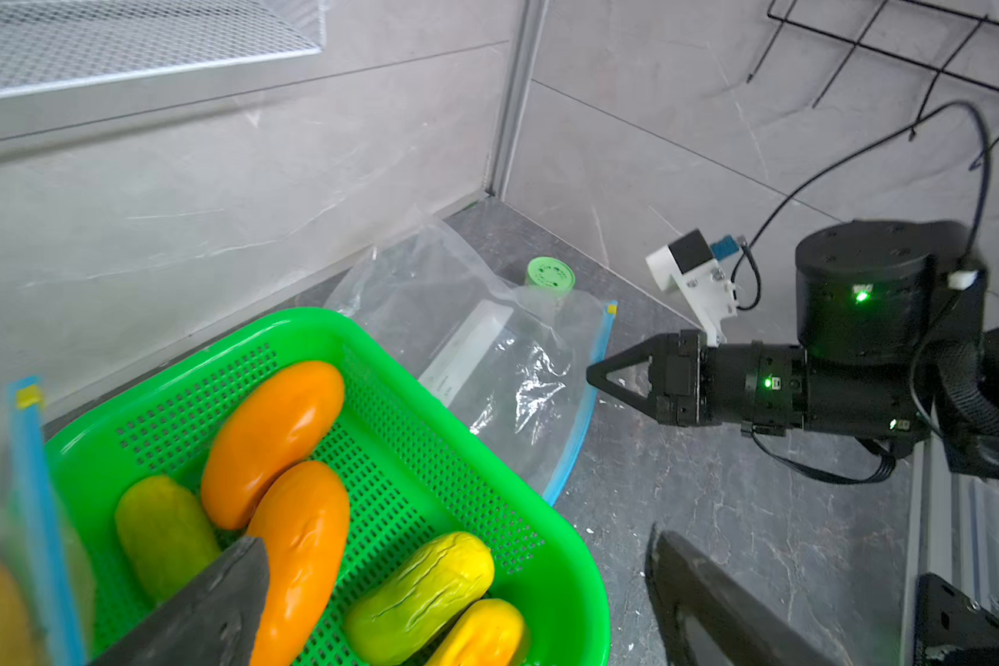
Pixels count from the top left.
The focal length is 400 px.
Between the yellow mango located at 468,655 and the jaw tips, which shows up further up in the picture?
The jaw tips.
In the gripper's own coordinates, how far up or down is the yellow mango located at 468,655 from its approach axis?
Down 22.2 centimetres.
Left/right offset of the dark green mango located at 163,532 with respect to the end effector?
Left 22.1 centimetres.
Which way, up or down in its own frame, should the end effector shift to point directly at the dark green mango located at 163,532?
Down.
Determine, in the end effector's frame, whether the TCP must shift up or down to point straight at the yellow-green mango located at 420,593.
Down.
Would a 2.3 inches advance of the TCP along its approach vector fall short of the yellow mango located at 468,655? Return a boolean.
True
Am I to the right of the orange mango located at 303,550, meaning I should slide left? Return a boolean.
True
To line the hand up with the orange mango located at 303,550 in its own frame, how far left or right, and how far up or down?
Left 11.2 centimetres and down 17.0 centimetres.
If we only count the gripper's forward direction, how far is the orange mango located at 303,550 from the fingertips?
~12.9 centimetres.
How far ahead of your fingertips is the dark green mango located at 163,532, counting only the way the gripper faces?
~14.0 centimetres.
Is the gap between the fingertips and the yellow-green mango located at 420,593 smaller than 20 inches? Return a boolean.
True
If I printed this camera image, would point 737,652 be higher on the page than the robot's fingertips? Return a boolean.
False.
